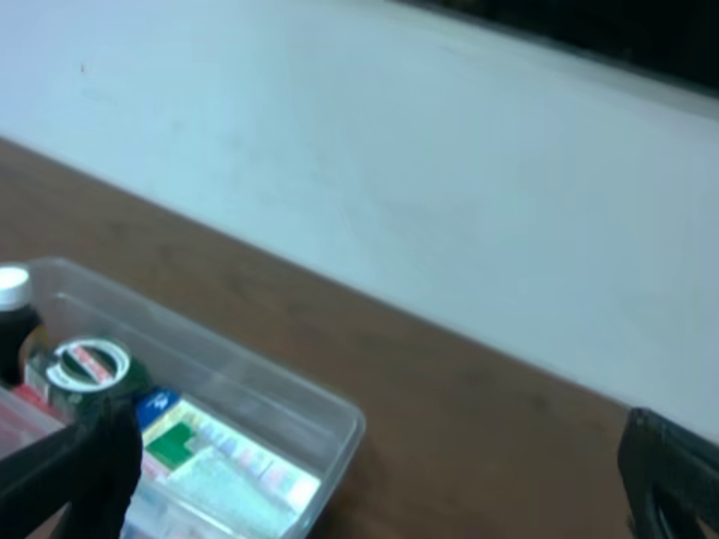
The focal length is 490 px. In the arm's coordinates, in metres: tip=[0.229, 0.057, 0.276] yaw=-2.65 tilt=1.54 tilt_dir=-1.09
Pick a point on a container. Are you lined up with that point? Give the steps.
Container: at (298, 419)
Spot straight below the gripper: below the image
Error right in the image ≈ -0.018 m
Error up in the image ≈ 0.222 m
Image right, in the arm's axes = (cos(yaw), sin(yaw)) = (cos(-2.65), sin(-2.65)) = (-0.882, -0.472)
Image up, in the arm's axes = (-sin(yaw), cos(yaw)) = (0.472, -0.882)
Move = error right · image right + error up · image up = -0.018 · (-0.882, -0.472) + 0.222 · (0.472, -0.882) = (0.121, -0.187) m
New position = tip + move = (0.229, 0.057) + (0.121, -0.187) = (0.350, -0.130) m
Distance to move = √(0.121² + (-0.187)²) = 0.223 m
Lined up (within 0.02 m)? 0.223 ≥ 0.02, so no
